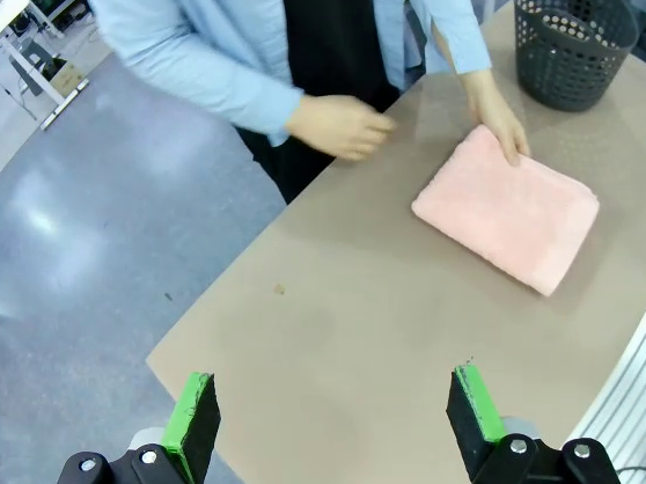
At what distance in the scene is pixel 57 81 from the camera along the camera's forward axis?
2.458 meters

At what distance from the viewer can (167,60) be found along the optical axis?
0.521 m

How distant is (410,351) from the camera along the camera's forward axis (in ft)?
1.949

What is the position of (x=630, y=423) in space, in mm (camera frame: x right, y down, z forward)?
(574, 332, 581)

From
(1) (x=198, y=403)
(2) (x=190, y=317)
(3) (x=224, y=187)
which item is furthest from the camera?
(3) (x=224, y=187)

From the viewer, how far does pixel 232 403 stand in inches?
24.20

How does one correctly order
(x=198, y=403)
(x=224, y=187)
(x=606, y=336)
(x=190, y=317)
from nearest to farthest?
(x=198, y=403) → (x=606, y=336) → (x=190, y=317) → (x=224, y=187)

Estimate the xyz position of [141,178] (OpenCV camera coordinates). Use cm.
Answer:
(-94.6, -33.6, 204.6)

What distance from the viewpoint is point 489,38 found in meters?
0.818

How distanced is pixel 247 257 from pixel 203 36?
0.368 meters

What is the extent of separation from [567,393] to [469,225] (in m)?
0.296

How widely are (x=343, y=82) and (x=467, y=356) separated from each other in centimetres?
49.8

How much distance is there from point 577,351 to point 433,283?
25.2 cm

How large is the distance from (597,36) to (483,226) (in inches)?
21.57

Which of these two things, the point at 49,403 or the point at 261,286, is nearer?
the point at 261,286

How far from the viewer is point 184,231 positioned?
72.70 inches

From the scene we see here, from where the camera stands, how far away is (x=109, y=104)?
2.403m

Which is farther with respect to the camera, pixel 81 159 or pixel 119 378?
pixel 81 159

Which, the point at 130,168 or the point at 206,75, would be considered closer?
the point at 206,75

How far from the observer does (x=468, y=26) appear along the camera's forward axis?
0.584 m

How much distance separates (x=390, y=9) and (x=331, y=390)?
63.7 cm

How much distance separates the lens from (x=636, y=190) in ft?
2.005

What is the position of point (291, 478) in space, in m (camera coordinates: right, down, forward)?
(-0.049, 0.347, 0.550)
